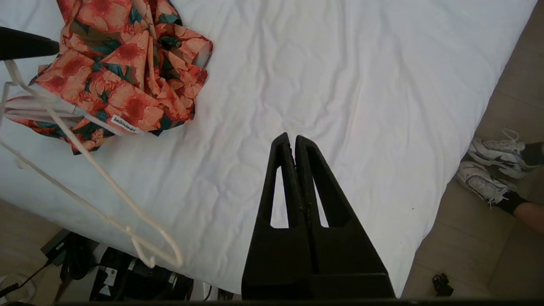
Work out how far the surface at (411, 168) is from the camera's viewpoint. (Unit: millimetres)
approx. 586 millimetres

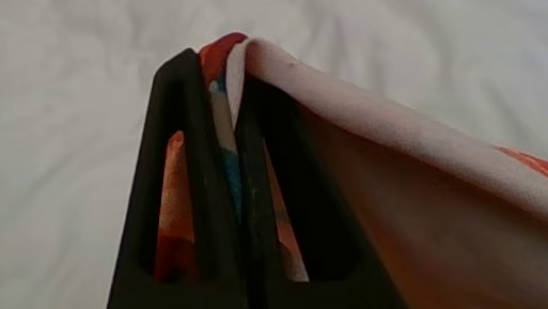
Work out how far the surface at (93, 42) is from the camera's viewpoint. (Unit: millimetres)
approx. 528 millimetres

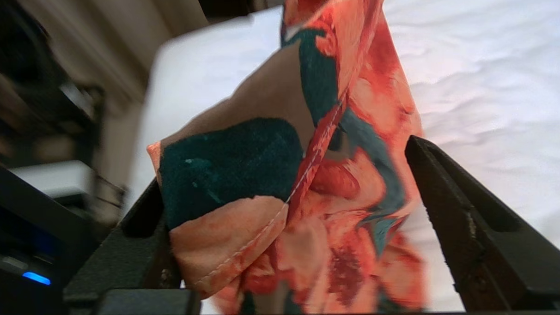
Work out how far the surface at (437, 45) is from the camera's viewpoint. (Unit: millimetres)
approx. 510 millimetres

